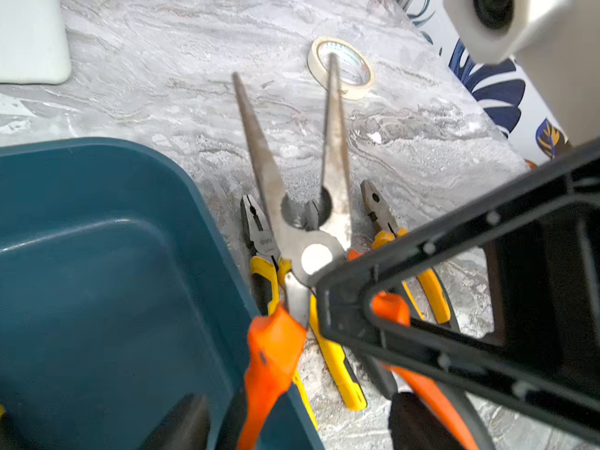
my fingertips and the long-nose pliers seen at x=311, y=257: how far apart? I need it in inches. 1.8 in
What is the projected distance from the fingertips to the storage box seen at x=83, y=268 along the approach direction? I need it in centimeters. 10.3 cm
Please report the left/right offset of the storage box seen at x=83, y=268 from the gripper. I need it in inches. Left by 5.4 in
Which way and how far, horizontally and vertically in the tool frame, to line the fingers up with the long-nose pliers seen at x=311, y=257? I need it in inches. Right by 0.1 in, up by 1.4 in
